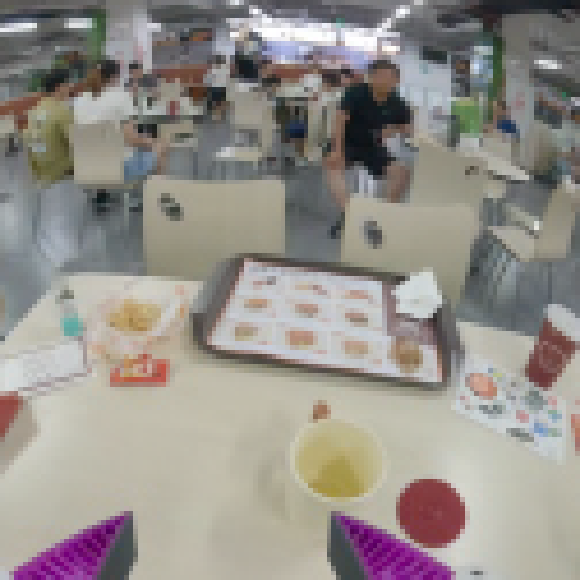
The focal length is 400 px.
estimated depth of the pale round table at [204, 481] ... 407 millimeters
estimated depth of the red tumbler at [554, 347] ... 545 millimeters
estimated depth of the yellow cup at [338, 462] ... 400 millimeters
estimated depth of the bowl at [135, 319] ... 583 millimeters
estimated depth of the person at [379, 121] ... 2485 millimeters
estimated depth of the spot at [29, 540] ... 305 millimeters
